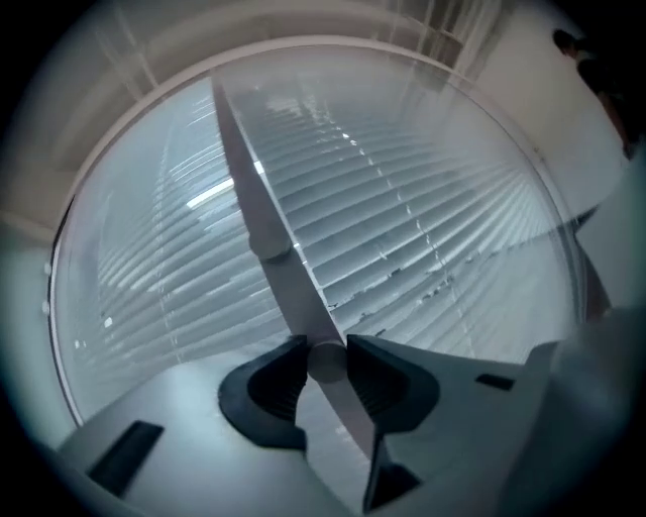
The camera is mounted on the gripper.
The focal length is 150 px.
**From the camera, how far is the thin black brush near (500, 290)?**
Thin black brush not found

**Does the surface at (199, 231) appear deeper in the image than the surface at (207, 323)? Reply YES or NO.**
YES

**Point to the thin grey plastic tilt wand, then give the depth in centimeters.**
(303, 304), 11 cm

